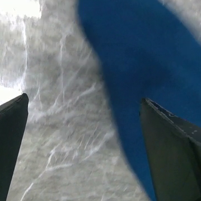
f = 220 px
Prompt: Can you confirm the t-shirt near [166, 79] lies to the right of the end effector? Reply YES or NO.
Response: YES

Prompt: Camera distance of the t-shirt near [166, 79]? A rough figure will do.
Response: The z-distance from the camera to the t-shirt near [166, 79] is 23 centimetres.

